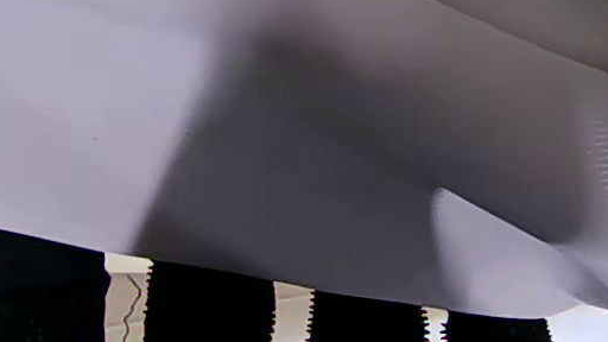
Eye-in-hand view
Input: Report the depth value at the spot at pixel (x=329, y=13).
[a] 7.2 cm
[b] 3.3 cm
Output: [a] 7.2 cm
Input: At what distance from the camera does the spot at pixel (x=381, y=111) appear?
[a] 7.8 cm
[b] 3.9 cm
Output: [a] 7.8 cm
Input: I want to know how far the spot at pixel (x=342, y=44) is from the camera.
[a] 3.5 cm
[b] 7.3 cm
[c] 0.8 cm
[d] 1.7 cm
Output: [b] 7.3 cm
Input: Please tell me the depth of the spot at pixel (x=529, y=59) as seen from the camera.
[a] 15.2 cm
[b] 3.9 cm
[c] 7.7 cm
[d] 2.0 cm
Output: [c] 7.7 cm
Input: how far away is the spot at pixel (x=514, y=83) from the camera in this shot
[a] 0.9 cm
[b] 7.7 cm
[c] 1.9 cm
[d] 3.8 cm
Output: [b] 7.7 cm
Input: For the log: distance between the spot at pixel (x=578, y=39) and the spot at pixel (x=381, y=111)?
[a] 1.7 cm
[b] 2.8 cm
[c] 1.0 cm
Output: [b] 2.8 cm
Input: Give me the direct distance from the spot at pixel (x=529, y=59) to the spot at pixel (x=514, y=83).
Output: 0.4 cm
